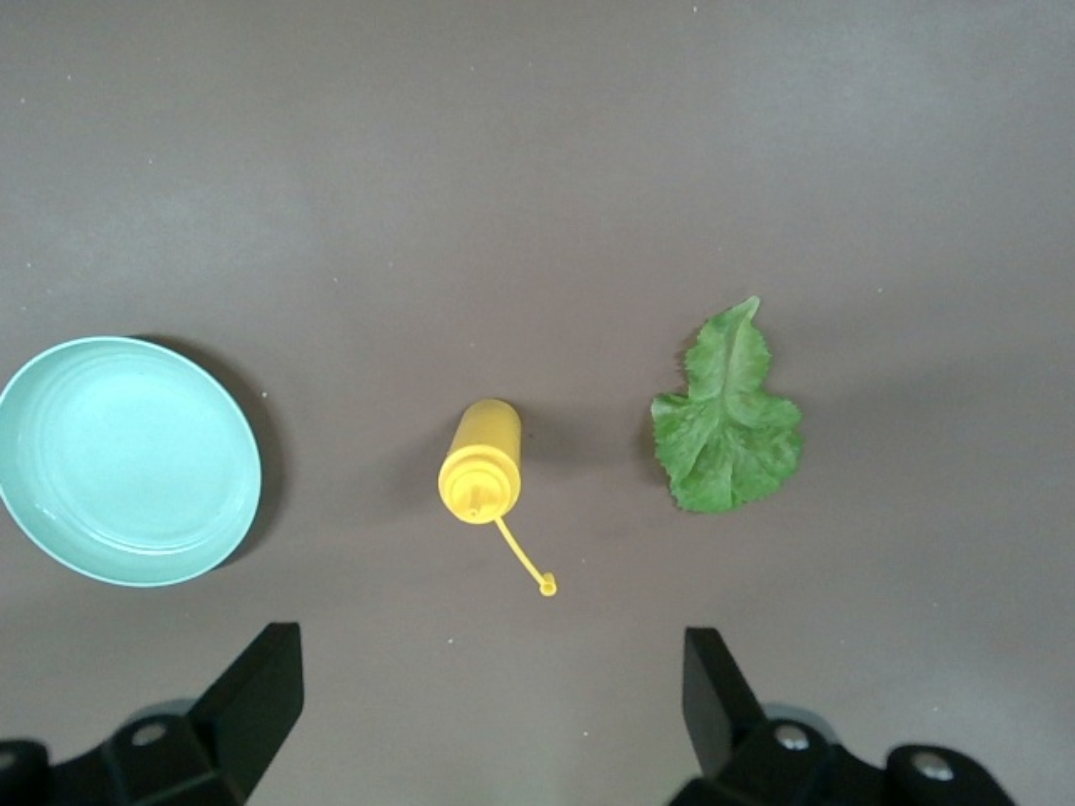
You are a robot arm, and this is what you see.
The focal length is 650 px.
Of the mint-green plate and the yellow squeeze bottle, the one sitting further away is the mint-green plate.
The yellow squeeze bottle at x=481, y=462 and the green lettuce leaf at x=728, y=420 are 8.9 inches apart.
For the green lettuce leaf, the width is 3.6 inches.
